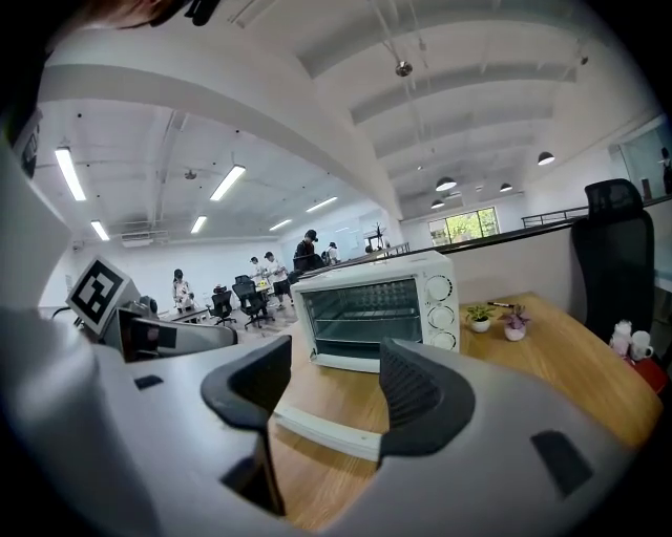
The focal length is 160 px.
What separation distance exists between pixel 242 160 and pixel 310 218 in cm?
330.5

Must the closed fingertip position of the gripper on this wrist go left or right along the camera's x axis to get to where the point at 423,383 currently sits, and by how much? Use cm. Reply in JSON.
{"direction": "right", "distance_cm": 5.0}

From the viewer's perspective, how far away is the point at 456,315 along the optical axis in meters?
0.266

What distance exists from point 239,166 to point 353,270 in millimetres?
2816

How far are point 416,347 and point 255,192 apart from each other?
198.88 inches

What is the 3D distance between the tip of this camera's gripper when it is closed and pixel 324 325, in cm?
44.6

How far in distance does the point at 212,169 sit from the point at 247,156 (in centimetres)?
83.3

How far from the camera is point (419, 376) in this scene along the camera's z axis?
0.211 ft

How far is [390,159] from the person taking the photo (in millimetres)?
3734

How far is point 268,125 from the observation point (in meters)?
0.910

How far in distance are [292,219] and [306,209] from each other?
27.47 inches

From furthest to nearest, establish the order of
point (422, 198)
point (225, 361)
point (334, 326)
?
point (422, 198), point (334, 326), point (225, 361)

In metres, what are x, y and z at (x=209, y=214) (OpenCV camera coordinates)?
(-4.025, -1.513, 4.196)

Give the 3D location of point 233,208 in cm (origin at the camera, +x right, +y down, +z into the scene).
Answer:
(-322.6, -170.2, 440.6)

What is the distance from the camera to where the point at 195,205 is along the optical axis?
3.485 metres

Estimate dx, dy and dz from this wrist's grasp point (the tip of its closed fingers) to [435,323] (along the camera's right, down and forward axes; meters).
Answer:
(0.211, 0.074, 0.175)

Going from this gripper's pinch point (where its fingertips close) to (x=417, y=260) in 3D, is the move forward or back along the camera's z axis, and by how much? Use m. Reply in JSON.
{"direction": "forward", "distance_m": 0.227}

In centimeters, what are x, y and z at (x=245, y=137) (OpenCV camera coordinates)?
(-165.6, -228.3, 224.5)

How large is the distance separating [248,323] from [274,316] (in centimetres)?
64.6

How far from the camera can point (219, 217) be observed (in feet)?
15.288

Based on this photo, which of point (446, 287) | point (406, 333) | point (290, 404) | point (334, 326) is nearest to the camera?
point (446, 287)

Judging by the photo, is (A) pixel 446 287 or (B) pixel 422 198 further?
(B) pixel 422 198

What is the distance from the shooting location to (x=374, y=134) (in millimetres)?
2862

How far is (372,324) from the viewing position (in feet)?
1.649

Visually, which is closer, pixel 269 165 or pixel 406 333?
pixel 406 333

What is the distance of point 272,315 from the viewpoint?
3698 mm

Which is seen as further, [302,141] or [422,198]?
[422,198]
